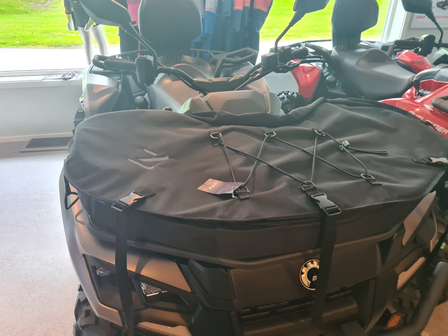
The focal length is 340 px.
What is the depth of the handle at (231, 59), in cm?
195.0
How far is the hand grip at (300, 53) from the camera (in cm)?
138.0
